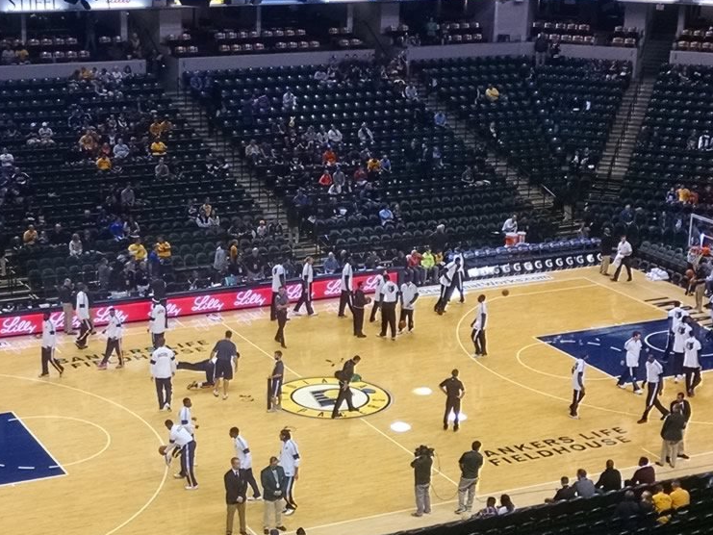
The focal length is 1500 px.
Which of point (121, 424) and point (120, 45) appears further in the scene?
point (120, 45)

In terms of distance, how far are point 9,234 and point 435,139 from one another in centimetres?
1330

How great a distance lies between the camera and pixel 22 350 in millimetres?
30632

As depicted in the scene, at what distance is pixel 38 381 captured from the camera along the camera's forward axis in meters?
28.6

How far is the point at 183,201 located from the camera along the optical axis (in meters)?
37.0

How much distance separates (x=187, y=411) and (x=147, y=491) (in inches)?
61.4

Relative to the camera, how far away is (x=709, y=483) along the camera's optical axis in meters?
22.4

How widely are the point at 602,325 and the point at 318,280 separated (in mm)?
6515

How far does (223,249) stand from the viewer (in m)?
34.7

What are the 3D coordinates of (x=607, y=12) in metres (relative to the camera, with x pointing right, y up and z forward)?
(8.15, 8.26, 49.85)

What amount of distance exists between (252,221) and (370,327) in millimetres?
5822

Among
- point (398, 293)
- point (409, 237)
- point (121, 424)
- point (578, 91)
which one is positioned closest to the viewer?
point (121, 424)

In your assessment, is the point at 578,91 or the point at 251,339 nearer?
the point at 251,339

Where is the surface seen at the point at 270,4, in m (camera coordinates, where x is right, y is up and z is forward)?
(-2.58, 7.83, 45.22)

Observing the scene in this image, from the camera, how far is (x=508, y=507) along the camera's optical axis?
21.0 metres

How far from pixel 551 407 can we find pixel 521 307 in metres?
7.16

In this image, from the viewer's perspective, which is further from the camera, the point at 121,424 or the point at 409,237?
the point at 409,237

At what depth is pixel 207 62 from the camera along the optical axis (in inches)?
1721

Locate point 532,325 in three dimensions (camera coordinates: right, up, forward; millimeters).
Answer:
(3843, -1287, 33085)

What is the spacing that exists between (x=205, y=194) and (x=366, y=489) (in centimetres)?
1544

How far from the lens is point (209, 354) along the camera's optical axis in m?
30.5

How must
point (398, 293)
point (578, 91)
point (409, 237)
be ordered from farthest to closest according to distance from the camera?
point (578, 91) > point (409, 237) > point (398, 293)

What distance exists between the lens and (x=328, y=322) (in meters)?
33.2
